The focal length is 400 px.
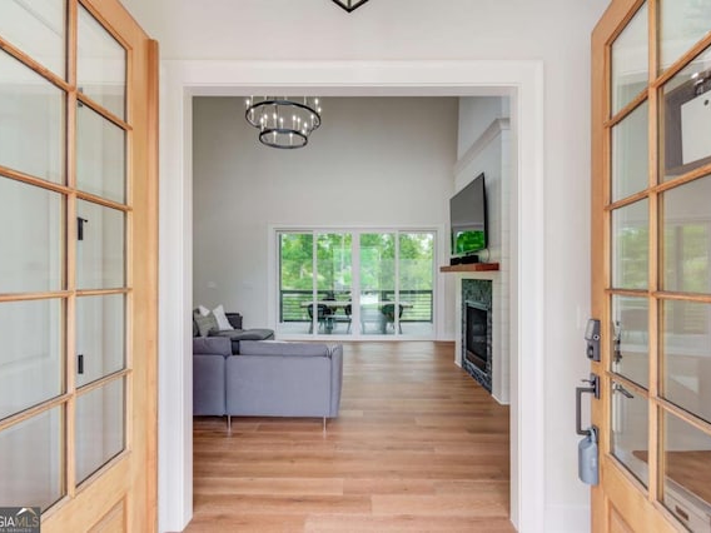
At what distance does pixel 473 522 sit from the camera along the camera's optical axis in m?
2.21

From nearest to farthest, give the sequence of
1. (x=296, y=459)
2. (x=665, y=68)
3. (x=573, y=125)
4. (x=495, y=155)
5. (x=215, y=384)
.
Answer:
(x=665, y=68), (x=573, y=125), (x=296, y=459), (x=215, y=384), (x=495, y=155)

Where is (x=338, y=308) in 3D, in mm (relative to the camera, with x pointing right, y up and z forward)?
(-346, -874, 8290)

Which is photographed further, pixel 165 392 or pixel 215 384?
pixel 215 384

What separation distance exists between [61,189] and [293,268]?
7.13 metres

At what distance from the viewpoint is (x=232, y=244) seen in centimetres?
818

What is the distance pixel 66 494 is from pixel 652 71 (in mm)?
2171

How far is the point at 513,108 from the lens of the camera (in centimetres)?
207

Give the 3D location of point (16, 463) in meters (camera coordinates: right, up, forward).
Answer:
(-0.93, -0.54, 1.12)

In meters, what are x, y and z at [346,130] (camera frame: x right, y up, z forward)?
(-0.19, 2.78, 8.14)

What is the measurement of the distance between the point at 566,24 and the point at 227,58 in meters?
1.71

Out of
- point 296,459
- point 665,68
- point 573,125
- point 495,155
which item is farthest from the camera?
point 495,155

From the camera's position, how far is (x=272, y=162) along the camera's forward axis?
26.7 feet

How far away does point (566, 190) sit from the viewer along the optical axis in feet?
6.49

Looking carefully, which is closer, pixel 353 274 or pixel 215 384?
pixel 215 384

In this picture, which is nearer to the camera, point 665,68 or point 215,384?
point 665,68

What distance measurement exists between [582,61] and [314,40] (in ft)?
4.42

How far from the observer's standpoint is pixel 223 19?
6.67 ft

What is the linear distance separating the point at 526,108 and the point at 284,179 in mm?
6657

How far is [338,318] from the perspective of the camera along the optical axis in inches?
327

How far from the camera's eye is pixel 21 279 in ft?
3.62

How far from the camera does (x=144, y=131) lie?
1.60 m

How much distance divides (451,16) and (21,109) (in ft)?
6.09
